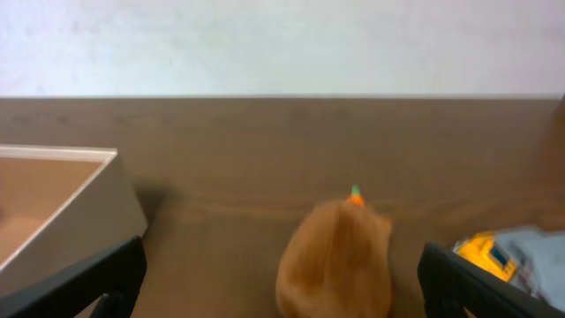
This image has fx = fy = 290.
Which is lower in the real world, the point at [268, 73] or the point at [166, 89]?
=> the point at [166, 89]
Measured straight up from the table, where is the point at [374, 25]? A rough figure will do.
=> about 5 in
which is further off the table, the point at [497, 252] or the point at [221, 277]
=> the point at [497, 252]
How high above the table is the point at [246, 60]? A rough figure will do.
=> about 3 in
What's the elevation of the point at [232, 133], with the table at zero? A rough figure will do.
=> about 0 in
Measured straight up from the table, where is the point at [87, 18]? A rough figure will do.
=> about 6 in
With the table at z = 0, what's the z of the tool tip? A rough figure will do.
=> about 6 in
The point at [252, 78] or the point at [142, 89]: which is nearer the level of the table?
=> the point at [142, 89]
